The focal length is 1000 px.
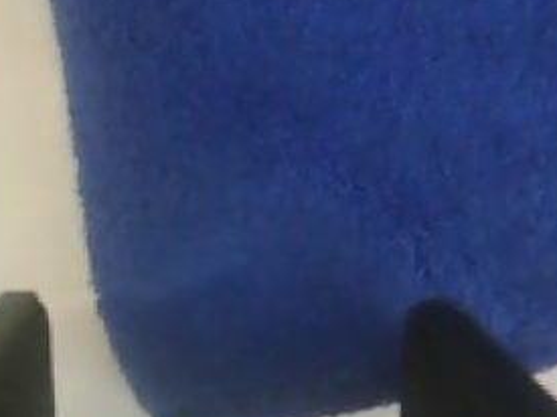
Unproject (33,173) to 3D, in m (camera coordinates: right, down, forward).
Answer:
(-0.033, -0.005, 0.131)

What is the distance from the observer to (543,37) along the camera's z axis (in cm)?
14.0

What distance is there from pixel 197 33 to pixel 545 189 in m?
0.06

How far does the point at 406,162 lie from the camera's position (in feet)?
0.46

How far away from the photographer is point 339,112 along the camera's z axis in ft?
0.44

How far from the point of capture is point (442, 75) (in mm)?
138

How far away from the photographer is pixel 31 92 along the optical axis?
12.9 cm

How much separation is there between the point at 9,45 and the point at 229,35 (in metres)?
0.03

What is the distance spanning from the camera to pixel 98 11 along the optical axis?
0.12m

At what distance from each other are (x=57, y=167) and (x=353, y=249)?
4.2cm

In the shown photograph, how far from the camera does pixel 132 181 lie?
0.13m

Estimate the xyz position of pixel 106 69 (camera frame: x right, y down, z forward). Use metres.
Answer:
(-0.022, -0.018, 0.127)

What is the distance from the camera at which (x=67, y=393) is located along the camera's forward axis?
140 mm

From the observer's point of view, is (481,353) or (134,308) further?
(134,308)

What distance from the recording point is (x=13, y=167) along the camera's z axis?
0.429 feet

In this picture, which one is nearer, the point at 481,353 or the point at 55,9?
the point at 481,353

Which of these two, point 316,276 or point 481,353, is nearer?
point 481,353

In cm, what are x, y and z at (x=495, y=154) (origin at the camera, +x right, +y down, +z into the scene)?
(3.0, -0.8, 14.2)

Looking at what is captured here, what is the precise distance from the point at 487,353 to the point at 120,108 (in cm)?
5.5

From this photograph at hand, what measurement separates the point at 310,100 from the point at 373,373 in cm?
4.0

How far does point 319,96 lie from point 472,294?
3.7 cm
